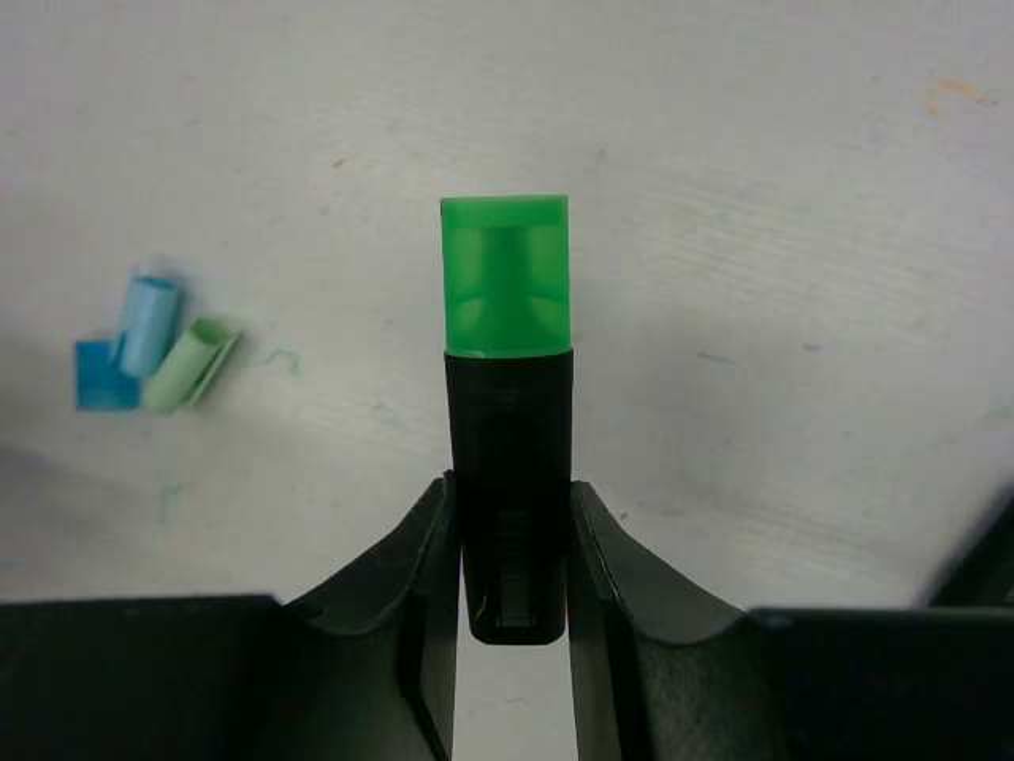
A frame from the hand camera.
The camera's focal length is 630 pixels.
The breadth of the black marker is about 2.5 cm.
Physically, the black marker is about 9.9 cm in length.
